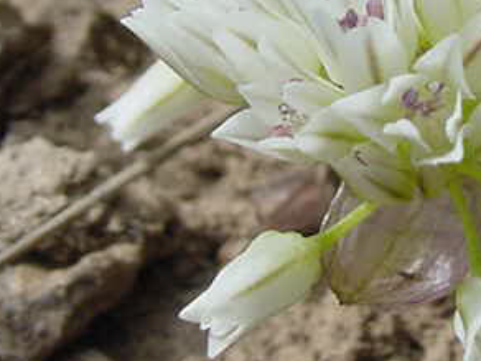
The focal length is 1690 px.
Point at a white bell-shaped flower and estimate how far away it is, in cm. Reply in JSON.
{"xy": [256, 287], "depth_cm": 12.1}
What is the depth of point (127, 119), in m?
0.140
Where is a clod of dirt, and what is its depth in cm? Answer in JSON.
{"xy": [28, 310], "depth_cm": 14.8}
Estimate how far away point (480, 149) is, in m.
0.121
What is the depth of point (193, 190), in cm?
16.8
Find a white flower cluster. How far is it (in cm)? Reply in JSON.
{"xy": [447, 71], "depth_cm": 11.9}
